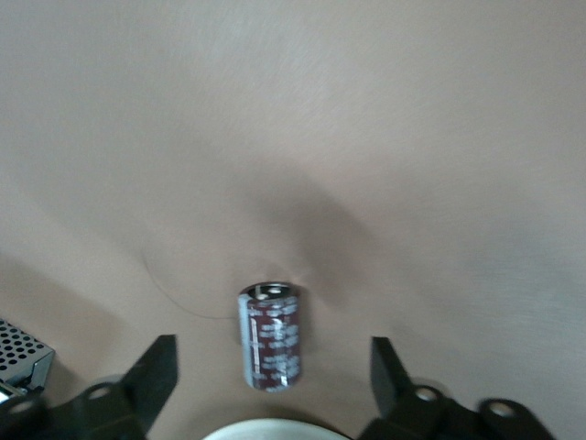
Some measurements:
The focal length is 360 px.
### Tell me the width of the dark red capacitor in the real world. In metres, please.
About 0.028m.

### Actual length of the dark red capacitor, please. In metres, please.
About 0.052m.

### Give me the depth of the dark red capacitor. In metres, please.
About 0.169m.

